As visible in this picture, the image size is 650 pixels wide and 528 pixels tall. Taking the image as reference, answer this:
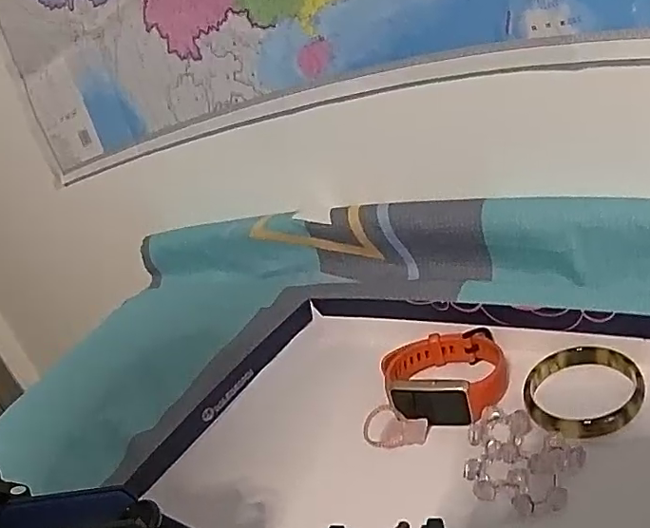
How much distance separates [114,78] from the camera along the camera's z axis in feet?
1.973

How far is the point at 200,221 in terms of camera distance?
64.2cm

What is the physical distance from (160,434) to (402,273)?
230mm

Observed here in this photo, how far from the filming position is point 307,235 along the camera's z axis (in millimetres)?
523

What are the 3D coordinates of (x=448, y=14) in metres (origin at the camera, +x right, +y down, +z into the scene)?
(0.078, -0.174, 0.368)

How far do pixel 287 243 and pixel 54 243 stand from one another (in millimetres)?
562

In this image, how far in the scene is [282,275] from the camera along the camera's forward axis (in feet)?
1.819

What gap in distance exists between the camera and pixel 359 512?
249 mm

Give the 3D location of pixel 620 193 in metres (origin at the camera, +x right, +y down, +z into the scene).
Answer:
(0.193, -0.056, 0.354)

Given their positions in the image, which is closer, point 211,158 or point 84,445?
point 84,445

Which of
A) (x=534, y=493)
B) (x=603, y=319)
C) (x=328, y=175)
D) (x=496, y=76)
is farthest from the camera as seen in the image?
(x=328, y=175)

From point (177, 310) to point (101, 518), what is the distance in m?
0.374

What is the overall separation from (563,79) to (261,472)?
0.994 ft

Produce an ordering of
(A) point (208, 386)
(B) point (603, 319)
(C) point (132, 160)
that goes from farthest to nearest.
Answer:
(C) point (132, 160) → (A) point (208, 386) → (B) point (603, 319)

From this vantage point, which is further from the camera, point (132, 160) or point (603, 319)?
point (132, 160)

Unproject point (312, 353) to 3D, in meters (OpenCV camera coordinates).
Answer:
(-0.009, 0.060, 0.387)

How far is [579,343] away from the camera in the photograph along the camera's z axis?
0.934 ft

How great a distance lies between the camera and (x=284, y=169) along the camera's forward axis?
52.8 centimetres

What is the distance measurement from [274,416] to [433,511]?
134 millimetres

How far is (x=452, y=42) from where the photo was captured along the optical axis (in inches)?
14.84

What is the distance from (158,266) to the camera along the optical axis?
0.677 m

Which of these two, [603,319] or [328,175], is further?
[328,175]

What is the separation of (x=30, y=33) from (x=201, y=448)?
0.619 meters
